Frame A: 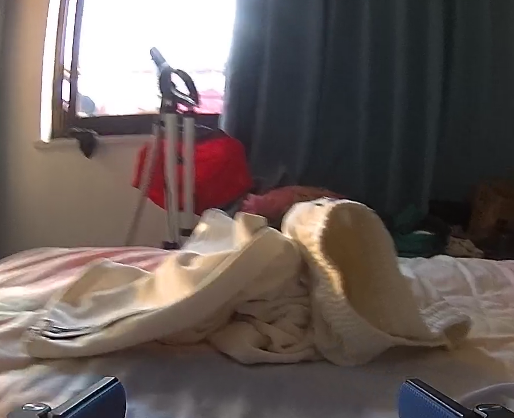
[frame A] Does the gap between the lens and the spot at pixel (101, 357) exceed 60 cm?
no
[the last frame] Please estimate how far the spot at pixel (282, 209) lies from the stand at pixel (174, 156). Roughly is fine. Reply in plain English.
Roughly 47 cm in a straight line.
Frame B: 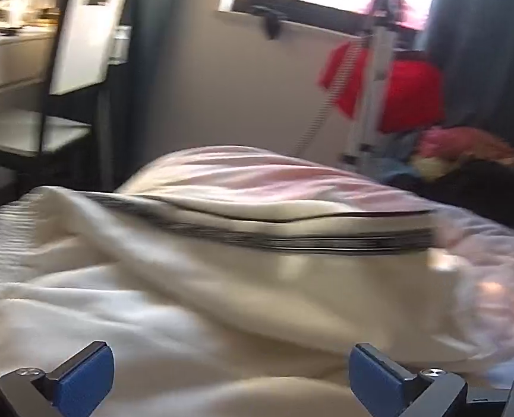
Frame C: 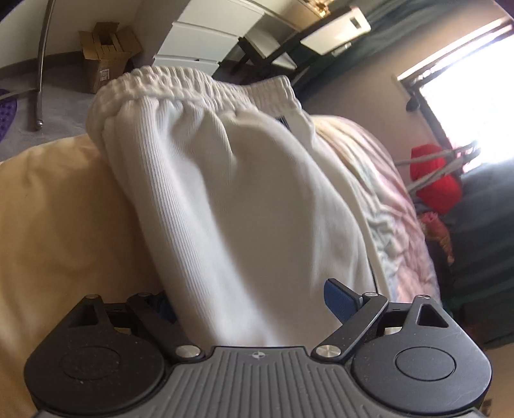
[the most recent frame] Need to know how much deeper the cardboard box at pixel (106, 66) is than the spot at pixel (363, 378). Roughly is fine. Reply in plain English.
63 cm more distance.
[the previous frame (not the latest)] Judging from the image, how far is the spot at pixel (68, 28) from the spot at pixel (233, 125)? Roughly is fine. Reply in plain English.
Roughly 90 cm in a straight line.
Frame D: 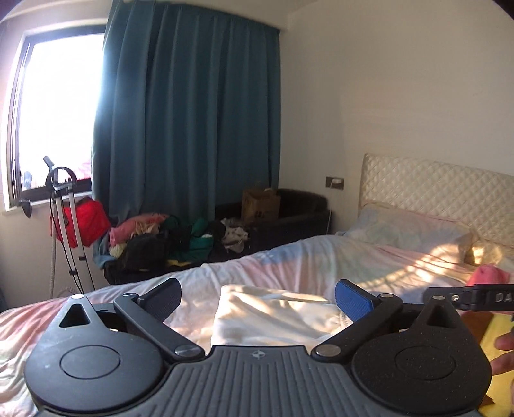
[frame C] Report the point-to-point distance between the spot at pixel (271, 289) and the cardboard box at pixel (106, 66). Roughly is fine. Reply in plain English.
Straight line: 107 cm.
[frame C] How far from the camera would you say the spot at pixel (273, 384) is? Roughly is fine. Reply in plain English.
It's roughly 5 cm from the lens.
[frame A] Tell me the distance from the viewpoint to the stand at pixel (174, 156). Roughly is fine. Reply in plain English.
It's 126 cm away.
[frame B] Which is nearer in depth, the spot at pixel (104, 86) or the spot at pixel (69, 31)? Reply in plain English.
the spot at pixel (69, 31)
